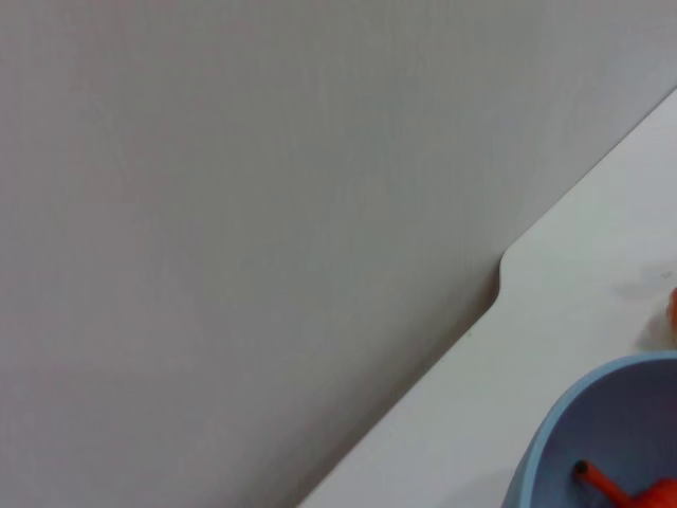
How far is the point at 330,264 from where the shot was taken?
13.01 inches

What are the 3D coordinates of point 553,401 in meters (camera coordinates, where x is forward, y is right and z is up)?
(0.367, 0.126, -0.082)

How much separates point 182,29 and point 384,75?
114 millimetres

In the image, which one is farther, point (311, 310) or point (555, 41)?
point (555, 41)

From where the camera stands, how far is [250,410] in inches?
12.81

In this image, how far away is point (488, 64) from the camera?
1.210 ft

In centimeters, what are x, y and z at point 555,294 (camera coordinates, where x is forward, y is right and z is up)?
(43.3, 15.0, -2.5)

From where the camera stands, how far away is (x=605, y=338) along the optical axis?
0.396 meters

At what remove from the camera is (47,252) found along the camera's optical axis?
217mm

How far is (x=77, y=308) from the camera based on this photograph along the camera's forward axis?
234 mm

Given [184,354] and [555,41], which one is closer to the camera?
[184,354]

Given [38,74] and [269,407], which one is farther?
[269,407]

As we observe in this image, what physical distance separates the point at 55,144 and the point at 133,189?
0.108 feet

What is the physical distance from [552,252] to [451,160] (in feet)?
0.445

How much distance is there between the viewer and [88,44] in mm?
202

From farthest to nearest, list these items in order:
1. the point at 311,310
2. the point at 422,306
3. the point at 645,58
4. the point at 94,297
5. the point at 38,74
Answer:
1. the point at 645,58
2. the point at 422,306
3. the point at 311,310
4. the point at 94,297
5. the point at 38,74

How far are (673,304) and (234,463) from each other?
10.22 inches

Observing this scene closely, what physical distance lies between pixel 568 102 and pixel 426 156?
0.165 m

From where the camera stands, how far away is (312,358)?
0.348m

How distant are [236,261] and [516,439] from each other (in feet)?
0.607

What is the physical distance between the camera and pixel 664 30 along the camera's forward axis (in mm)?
548

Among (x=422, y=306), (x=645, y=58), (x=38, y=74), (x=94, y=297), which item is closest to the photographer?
(x=38, y=74)

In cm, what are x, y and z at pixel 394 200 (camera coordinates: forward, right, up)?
(35.1, 3.4, 3.1)
